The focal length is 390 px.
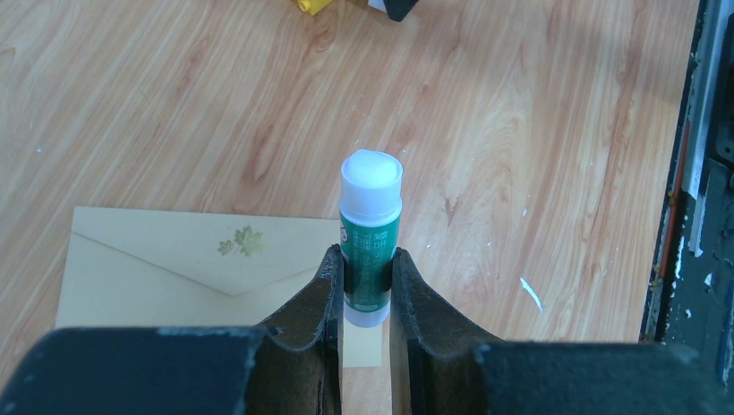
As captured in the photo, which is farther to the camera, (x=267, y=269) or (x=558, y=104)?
(x=558, y=104)

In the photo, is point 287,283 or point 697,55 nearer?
point 287,283

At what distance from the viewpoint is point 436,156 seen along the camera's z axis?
1.097ft

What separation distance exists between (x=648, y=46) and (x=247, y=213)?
45.0 cm

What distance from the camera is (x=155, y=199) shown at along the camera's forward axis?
0.284 metres

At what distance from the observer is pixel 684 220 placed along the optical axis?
37.3 centimetres

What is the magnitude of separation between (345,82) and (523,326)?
25.4cm

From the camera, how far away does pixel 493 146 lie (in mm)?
348

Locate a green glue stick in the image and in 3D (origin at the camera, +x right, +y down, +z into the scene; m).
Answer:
(371, 230), at (0.002, 0.007, 0.117)

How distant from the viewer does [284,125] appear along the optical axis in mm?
314

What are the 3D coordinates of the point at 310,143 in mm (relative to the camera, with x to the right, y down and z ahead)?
(-46, -52, 315)

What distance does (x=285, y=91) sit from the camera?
321 mm

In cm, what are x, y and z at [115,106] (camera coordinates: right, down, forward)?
(-18.9, -7.6, 29.3)

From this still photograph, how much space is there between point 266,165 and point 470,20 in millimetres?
242

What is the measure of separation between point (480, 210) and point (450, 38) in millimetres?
167

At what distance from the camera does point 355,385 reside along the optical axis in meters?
0.283

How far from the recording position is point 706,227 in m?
0.375

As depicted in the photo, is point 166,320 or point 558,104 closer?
point 166,320

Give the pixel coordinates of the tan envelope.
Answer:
(167,271)
